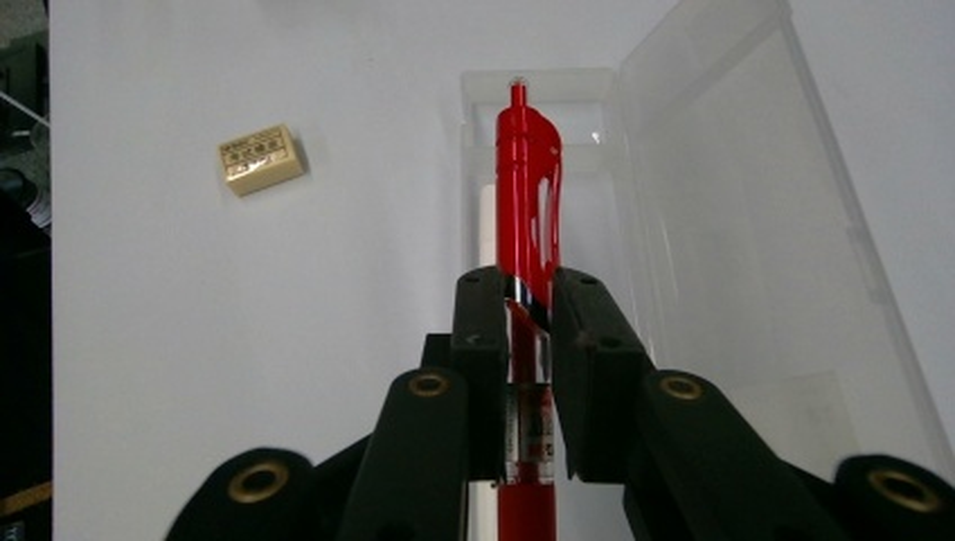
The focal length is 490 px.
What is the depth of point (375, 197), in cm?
22.1
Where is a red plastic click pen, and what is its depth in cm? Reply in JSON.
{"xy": [528, 138], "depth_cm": 9.6}
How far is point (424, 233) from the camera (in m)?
0.21
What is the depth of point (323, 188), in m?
0.22
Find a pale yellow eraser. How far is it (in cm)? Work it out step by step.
Pixel: (260, 161)
Edge pixels: (224, 172), (293, 149)
Span in pixels = √((293 − 224)² + (172 − 149)²) = 73 px
True span ≈ 3.1 cm
Distance from the camera = focal length × true span / span in pixels = 490 × 3.1 / 73 = 20.8 cm
